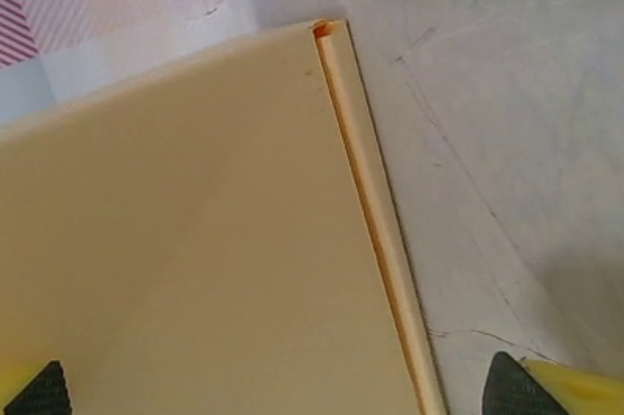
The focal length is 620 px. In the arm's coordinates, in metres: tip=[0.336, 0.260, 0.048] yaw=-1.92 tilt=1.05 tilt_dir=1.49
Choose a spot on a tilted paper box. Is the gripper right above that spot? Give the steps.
Tilted paper box: at (135, 301)
Where the gripper would land: (477, 281)
Offset right in the picture ≈ -0.027 m
Offset up in the picture ≈ 0.001 m
Picture right, in the arm's axes = (cos(yaw), sin(yaw)) = (cos(-1.92), sin(-1.92)) = (-0.342, -0.940)
Picture up, in the arm's axes = (-sin(yaw), cos(yaw)) = (0.940, -0.342)
Move = offset right · picture right + offset up · picture up = -0.027 · (-0.342, -0.940) + 0.001 · (0.940, -0.342) = (0.010, 0.025) m
Goal = tip + move = (0.336, 0.260) + (0.010, 0.025) = (0.346, 0.285) m
Length of the move = √(0.010² + 0.025²) = 0.027 m
Lined up (within 0.02 m)? 0.027 ≥ 0.02, so no
